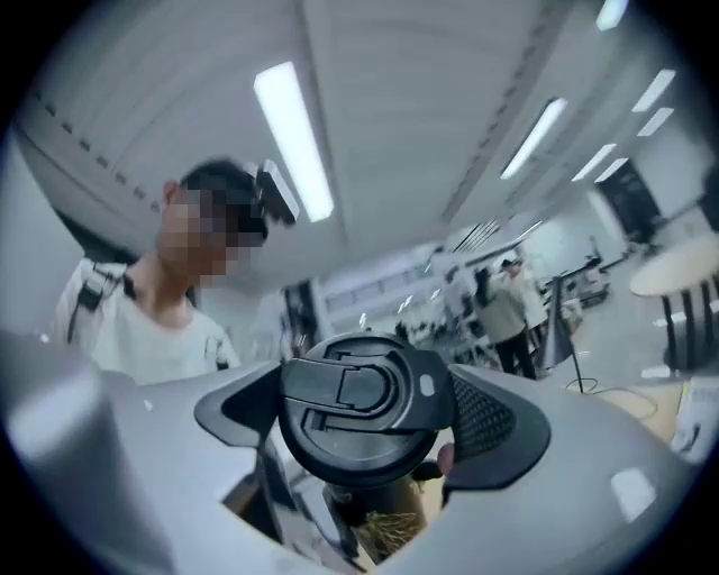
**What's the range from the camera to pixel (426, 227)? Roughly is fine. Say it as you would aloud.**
two hundred ninety-two centimetres

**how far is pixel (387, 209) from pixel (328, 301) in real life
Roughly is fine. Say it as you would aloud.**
three hundred eighty-three centimetres

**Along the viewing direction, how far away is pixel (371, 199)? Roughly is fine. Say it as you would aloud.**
two hundred three centimetres

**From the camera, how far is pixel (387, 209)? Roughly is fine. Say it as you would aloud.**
two hundred thirty-two centimetres

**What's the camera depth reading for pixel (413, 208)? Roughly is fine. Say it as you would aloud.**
two hundred forty-seven centimetres

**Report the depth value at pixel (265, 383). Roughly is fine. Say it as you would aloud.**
seven centimetres

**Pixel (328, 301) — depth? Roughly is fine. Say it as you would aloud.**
five hundred forty-four centimetres

